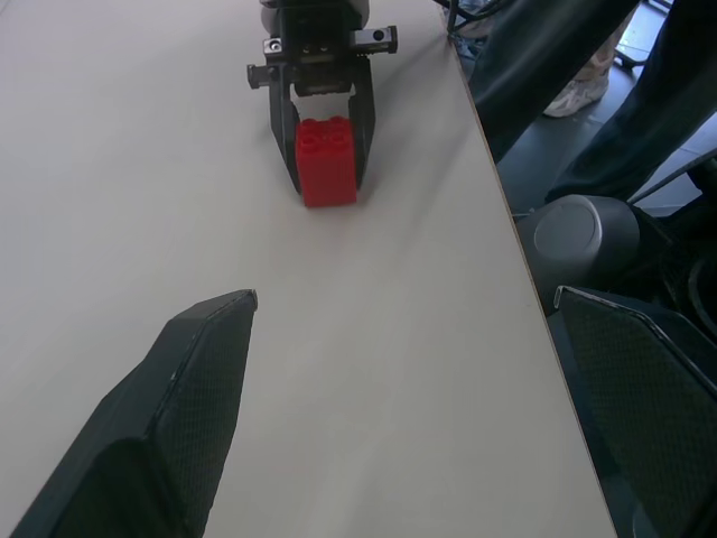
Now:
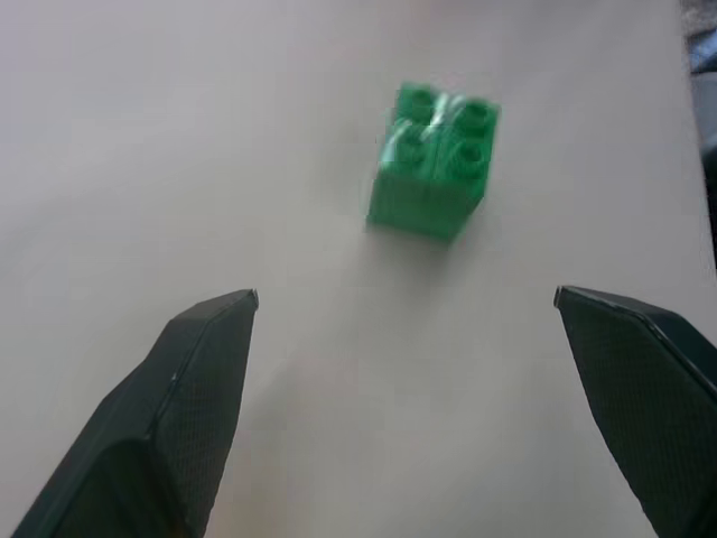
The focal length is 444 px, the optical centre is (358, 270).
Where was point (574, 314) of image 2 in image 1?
on the gripper
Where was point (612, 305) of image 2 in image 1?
on the gripper
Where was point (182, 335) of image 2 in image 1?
on the gripper
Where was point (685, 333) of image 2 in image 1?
on the gripper
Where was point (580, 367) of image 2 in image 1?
on the gripper
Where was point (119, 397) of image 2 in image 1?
on the gripper
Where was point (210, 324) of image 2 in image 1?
on the gripper
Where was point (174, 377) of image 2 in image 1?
on the gripper
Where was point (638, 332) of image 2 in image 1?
on the gripper
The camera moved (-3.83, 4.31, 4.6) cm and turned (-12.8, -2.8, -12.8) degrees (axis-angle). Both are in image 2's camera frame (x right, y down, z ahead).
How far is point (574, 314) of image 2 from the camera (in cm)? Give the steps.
Same point in image 1: it moves with the camera, so can't triangulate
Estimated depth ≈ 9.3 cm
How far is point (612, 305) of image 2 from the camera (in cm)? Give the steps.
Same point in image 1: it moves with the camera, so can't triangulate
Estimated depth ≈ 8.1 cm
